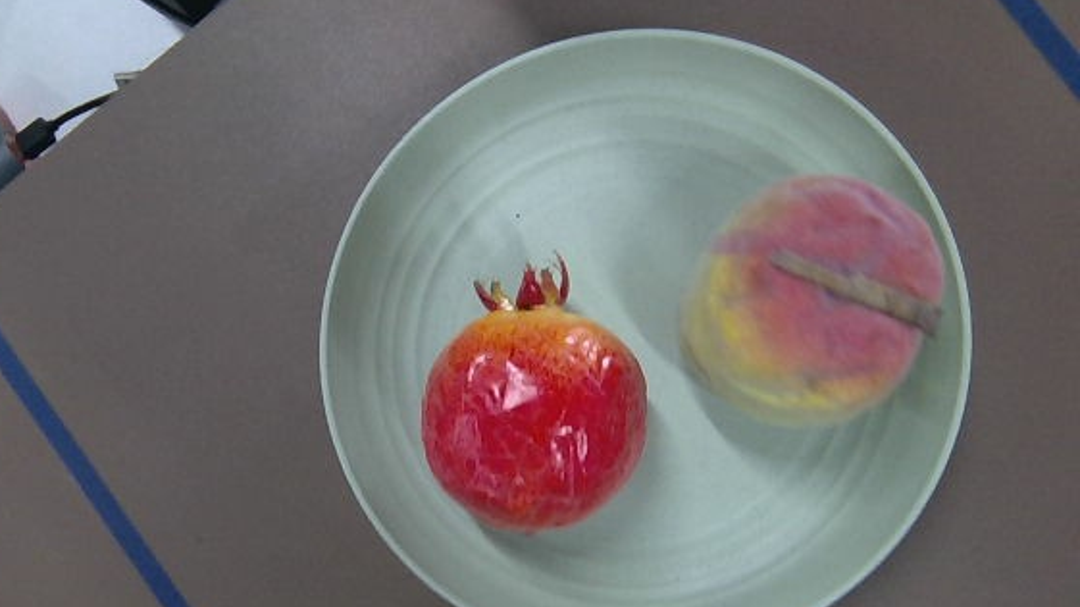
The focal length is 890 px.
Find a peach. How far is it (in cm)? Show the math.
Location: (813, 305)
Edge pixels: (750, 413), (876, 188)
Span in the image = √((876 - 750)² + (413 - 188)²) = 258 px
Actual span ≈ 8.1 cm
Depth = focal length · actual span / span in the image = 890 · 8.1 / 258 = 27.9 cm
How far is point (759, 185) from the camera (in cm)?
32.9
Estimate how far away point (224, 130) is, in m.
0.362
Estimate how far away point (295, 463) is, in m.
0.363
